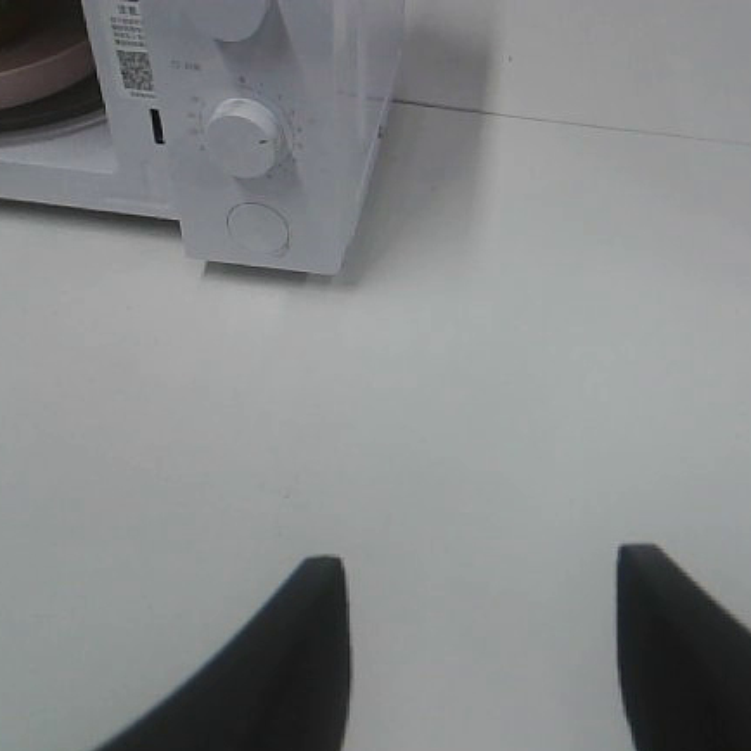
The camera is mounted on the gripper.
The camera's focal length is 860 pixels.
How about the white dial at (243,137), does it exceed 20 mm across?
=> Yes.
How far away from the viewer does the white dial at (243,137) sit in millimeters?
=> 433
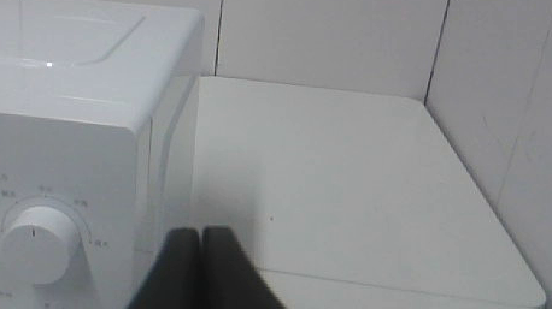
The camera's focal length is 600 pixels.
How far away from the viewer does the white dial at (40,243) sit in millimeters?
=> 306
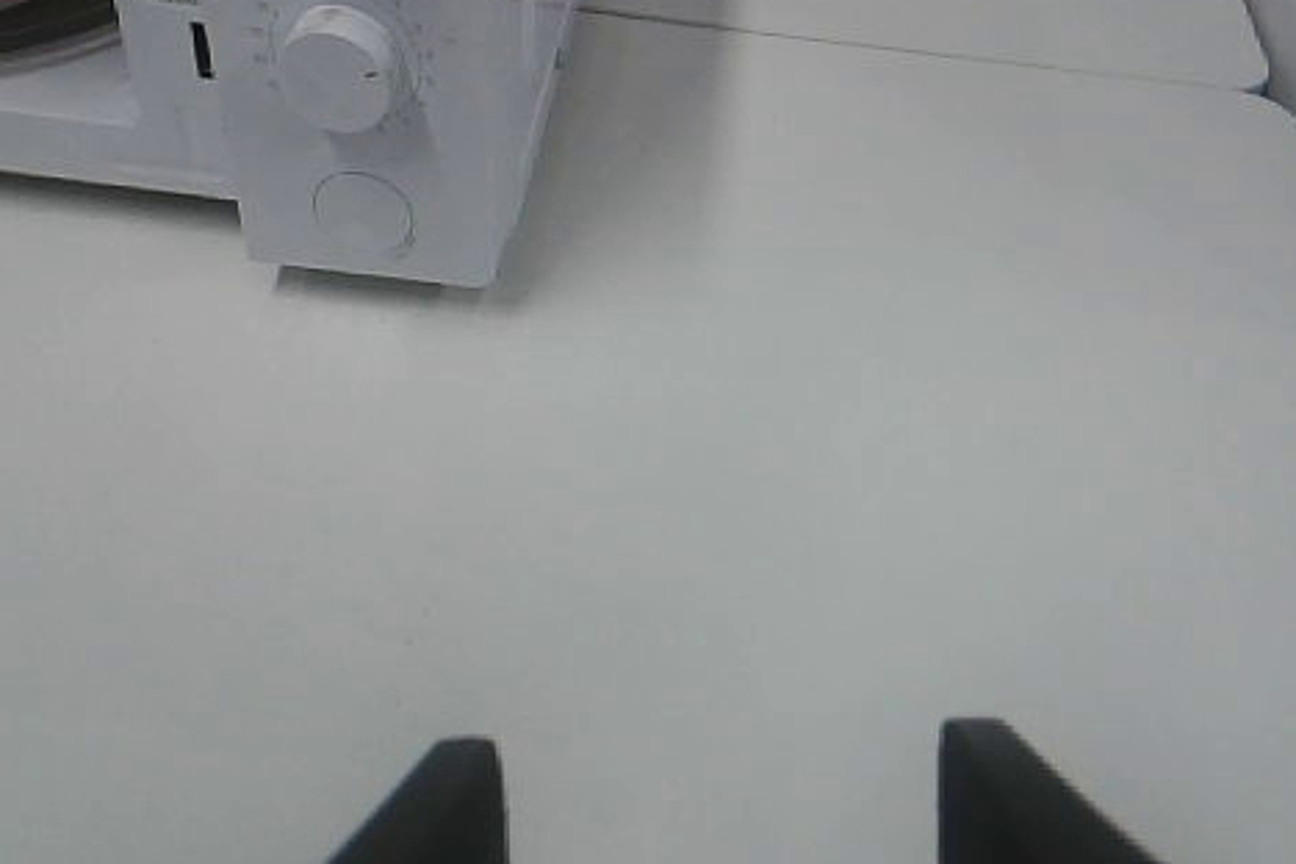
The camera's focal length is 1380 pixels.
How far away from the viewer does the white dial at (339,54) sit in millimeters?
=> 429
